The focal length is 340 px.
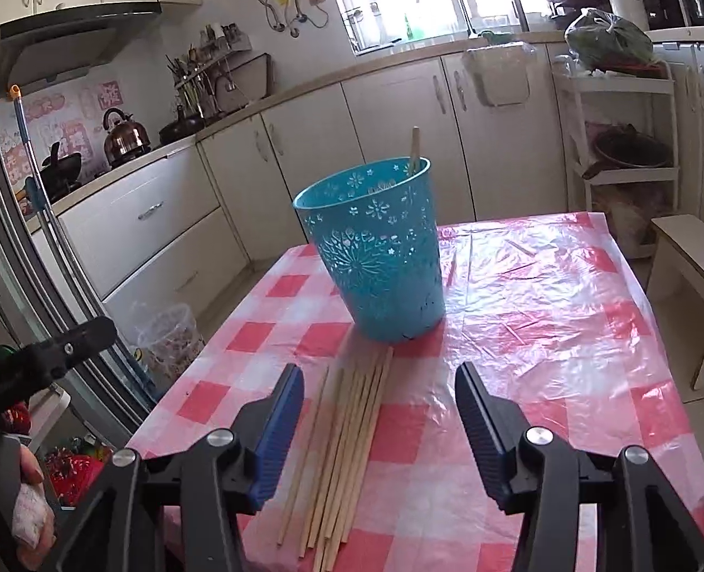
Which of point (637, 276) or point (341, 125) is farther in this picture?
point (341, 125)

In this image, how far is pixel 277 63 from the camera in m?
1.569

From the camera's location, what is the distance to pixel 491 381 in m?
0.257

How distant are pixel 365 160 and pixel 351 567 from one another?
126.5cm

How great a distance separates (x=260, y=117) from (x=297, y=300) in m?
1.095

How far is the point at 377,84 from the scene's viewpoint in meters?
1.059

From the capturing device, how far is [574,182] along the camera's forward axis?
0.945 metres

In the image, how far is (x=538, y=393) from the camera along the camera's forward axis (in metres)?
0.227

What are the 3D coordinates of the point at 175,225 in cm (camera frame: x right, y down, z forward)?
(-74.5, -25.2, 129.3)

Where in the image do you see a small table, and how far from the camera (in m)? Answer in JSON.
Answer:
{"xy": [575, 315], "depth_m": 0.277}

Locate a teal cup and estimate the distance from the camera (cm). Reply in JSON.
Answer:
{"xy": [380, 254], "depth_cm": 28.2}

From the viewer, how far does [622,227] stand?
79.5 centimetres

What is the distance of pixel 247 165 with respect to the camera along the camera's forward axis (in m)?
1.398

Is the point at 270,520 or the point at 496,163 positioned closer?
the point at 270,520

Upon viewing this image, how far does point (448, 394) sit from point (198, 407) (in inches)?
10.51

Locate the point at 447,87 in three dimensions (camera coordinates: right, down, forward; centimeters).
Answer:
(31.2, -67.6, 98.8)

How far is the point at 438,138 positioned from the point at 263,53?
3.947 feet

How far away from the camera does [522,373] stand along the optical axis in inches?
9.88

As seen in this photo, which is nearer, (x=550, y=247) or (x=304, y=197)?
(x=304, y=197)
